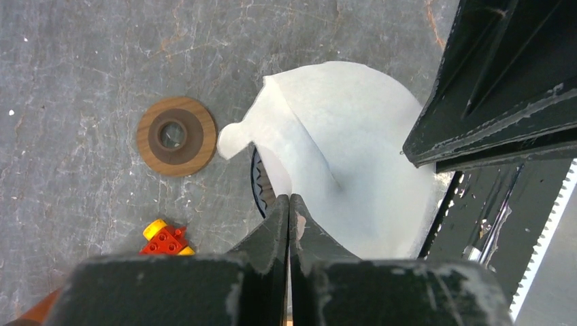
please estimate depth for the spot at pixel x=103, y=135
0.38 m

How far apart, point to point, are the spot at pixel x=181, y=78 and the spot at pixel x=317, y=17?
0.19 m

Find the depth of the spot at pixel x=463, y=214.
0.36 m

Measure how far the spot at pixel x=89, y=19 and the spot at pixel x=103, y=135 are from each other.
0.16 m

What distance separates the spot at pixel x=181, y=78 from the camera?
0.38 m

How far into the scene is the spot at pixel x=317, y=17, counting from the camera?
0.37 m

